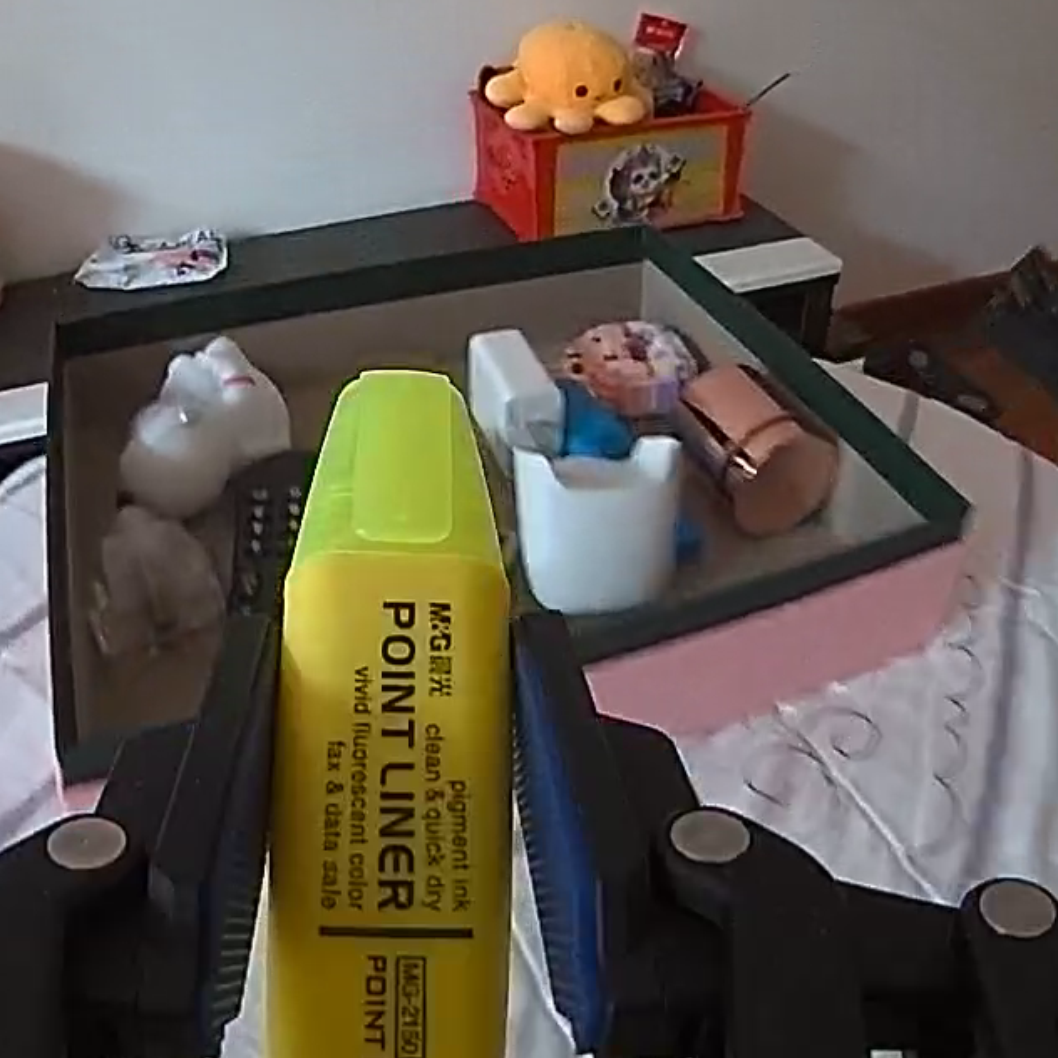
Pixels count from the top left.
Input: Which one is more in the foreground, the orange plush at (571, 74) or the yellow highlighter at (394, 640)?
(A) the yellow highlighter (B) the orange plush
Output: (A)
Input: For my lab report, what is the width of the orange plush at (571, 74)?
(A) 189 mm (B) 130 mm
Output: (A)
